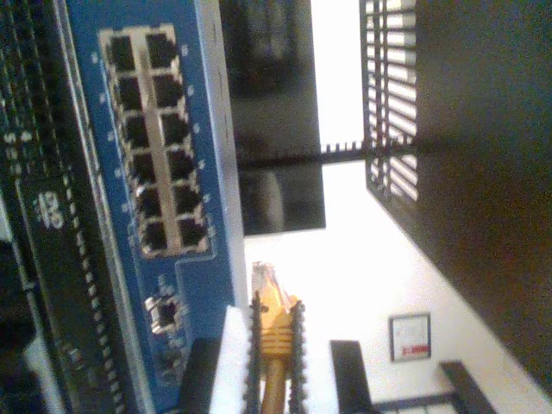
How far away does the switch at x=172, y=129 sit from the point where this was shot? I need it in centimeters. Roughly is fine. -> 20
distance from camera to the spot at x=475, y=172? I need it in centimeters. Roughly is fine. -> 34
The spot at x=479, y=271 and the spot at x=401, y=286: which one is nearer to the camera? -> spot at x=479, y=271
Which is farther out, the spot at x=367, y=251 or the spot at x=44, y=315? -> spot at x=367, y=251
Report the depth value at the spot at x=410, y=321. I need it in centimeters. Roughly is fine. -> 509
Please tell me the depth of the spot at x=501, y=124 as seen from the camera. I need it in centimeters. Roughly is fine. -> 30
